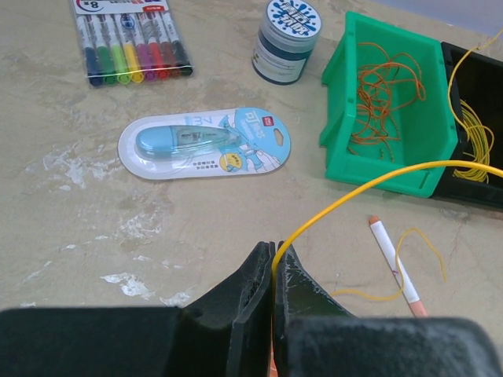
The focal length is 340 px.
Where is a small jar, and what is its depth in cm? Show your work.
Pixel: (288, 35)
Endpoints: (258, 33), (313, 49)
Apparent size = sqrt((313 - 258)^2 + (49 - 33)^2) = 57 px
Real size ≈ 6.1 cm
Distance = focal length * real size / apparent size = 340 * 6.1 / 57 = 36.4 cm
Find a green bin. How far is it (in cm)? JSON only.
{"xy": [424, 119], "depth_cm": 37.7}
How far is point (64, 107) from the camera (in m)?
0.31
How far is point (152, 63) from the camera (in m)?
0.35
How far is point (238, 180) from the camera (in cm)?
33.6
